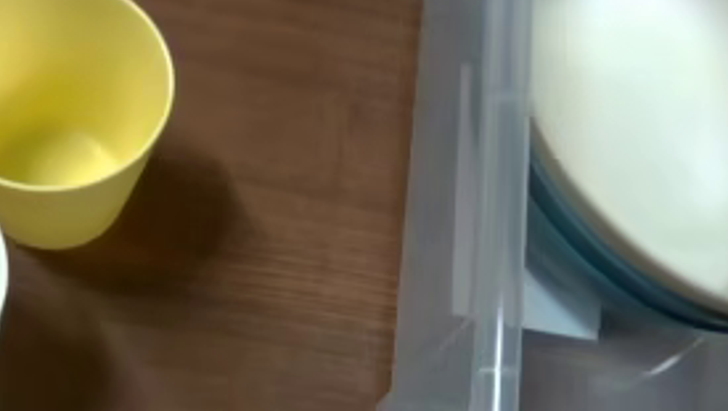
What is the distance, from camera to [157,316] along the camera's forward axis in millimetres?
328

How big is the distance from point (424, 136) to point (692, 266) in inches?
4.92

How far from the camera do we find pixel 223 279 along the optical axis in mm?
342

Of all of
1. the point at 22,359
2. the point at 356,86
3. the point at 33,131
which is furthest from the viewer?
the point at 356,86

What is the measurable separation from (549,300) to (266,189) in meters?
0.13

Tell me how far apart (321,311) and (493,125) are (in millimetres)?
136

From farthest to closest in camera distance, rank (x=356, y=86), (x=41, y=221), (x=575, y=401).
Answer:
(x=356, y=86) > (x=575, y=401) > (x=41, y=221)

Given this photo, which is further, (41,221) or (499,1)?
(41,221)

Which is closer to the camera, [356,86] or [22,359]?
[22,359]

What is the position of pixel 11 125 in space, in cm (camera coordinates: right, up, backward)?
(-13.7, 3.1, -33.1)

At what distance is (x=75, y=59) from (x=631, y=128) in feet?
0.77

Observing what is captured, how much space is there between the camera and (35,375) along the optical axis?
0.30 m

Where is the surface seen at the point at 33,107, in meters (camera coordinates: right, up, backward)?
(-0.128, 0.038, -0.331)

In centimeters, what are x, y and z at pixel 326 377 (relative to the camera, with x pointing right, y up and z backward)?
(-1.5, -6.9, -33.9)

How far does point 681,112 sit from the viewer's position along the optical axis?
0.40m

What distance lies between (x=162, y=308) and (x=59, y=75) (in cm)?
9.5

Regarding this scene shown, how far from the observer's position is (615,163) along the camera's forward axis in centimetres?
38.2

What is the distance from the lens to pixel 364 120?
39.1 cm

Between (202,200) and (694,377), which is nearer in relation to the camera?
(202,200)

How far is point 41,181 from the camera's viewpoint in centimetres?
33.4

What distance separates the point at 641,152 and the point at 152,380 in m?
0.23

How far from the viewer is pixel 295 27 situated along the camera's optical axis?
0.40 metres

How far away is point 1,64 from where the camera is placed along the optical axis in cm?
30.0
